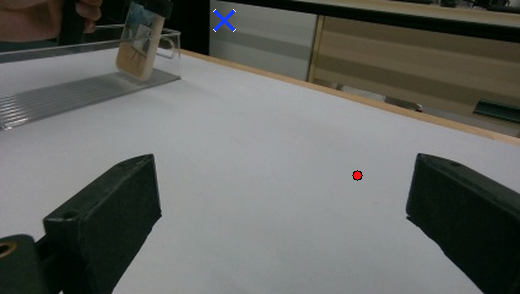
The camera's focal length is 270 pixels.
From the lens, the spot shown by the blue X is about 164.0 cm away.
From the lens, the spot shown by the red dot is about 25.5 cm away.
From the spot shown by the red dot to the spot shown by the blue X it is 163.3 cm.
